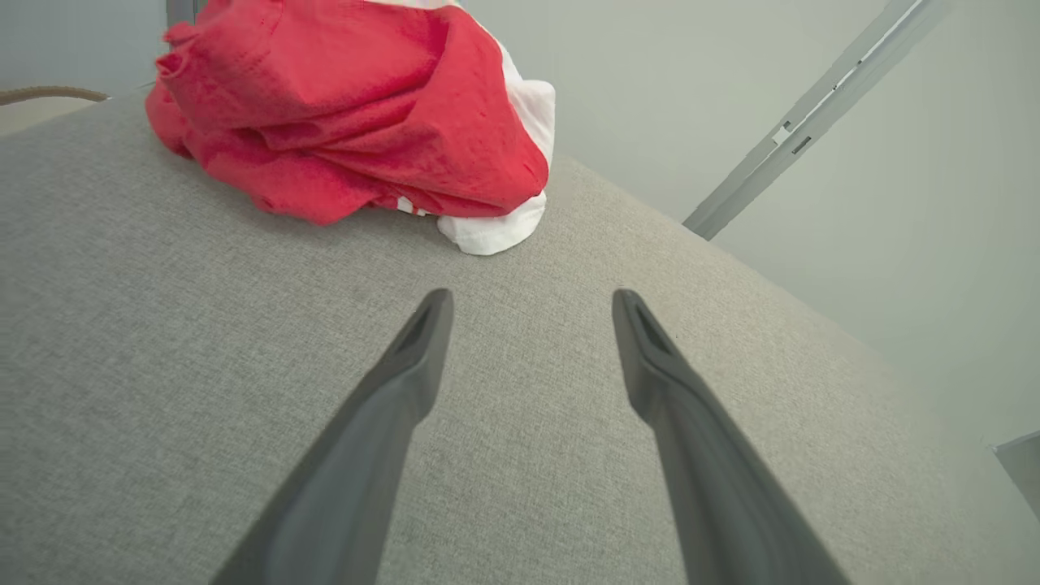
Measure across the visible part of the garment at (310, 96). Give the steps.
Actual size ≈ 18.9 cm
Edges: (156, 66), (553, 145)
Size in the image = √((553 - 156)² + (145 - 66)²) = 405 px
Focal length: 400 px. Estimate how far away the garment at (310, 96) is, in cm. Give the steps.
Depth = focal length × actual size / size in the image = 400 × 18.9 / 405 = 18.7 cm
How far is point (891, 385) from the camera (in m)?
0.46
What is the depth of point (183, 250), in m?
0.19
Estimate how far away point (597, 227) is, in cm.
36.5
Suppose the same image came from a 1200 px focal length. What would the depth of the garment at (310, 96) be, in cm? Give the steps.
Depth = focal length × actual size / size in the image = 1200 × 18.9 / 405 = 56.0 cm
